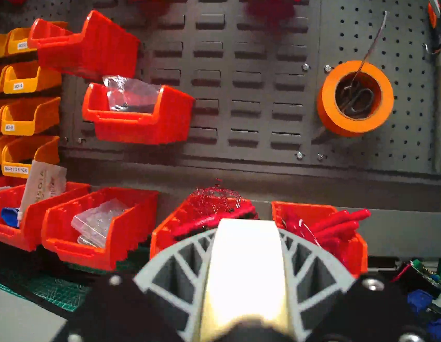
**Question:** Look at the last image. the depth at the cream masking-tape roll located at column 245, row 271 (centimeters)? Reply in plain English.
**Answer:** The distance from the camera to the cream masking-tape roll located at column 245, row 271 comes out to 8.9 cm.

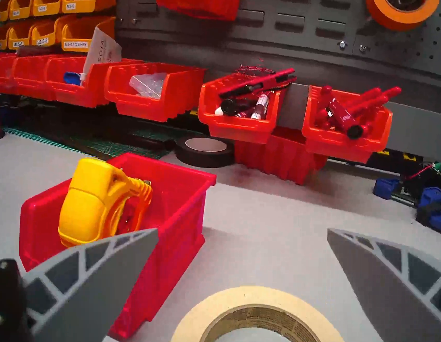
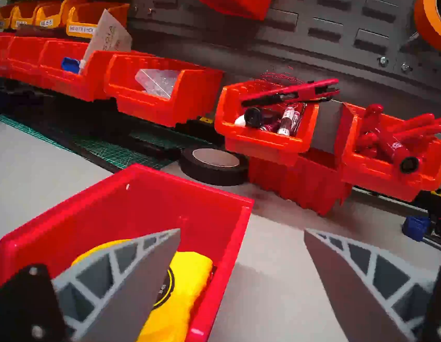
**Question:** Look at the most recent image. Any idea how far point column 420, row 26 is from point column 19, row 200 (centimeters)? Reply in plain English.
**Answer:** The distance separating point column 420, row 26 and point column 19, row 200 is roughly 54.8 cm.

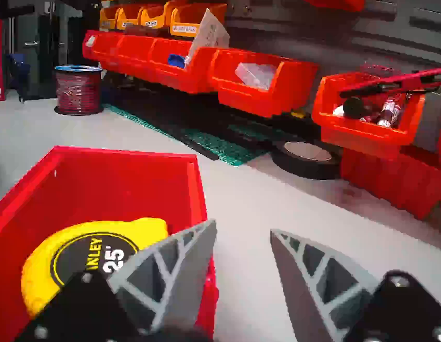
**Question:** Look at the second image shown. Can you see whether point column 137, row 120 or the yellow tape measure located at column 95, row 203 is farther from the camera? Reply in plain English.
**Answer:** Looking at point column 137, row 120 and the yellow tape measure located at column 95, row 203, the one further back is point column 137, row 120.

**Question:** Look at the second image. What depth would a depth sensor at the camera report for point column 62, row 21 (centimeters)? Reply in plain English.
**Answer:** The range from the camera to point column 62, row 21 is 48.5 cm.

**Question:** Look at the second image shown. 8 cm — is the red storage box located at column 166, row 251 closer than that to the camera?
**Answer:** No

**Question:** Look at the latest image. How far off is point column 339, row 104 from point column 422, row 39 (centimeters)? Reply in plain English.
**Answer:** Measured in 3D, the distance from point column 422, row 39 to point column 339, row 104 is 19.6 cm.

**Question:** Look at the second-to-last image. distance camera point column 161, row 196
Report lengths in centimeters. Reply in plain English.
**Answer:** Looking through the camera, point column 161, row 196 is about 20.1 cm away.

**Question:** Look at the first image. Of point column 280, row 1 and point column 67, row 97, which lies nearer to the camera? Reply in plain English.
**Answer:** Depth-wise, of point column 280, row 1 and point column 67, row 97, the nearer is point column 280, row 1.

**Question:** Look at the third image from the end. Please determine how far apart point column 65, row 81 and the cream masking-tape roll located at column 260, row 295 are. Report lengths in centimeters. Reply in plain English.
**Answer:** The 3D distance between point column 65, row 81 and the cream masking-tape roll located at column 260, row 295 comes to 46.3 cm.

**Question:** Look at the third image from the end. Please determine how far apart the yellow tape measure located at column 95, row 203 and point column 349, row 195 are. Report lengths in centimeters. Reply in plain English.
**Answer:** The distance of the yellow tape measure located at column 95, row 203 from point column 349, row 195 is about 37.2 cm.

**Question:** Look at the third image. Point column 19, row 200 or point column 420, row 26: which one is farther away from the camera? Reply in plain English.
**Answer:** Looking at point column 19, row 200 and point column 420, row 26, the one further back is point column 420, row 26.

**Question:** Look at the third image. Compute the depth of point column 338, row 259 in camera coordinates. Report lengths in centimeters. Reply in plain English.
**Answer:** The range from the camera to point column 338, row 259 is 8.5 cm.

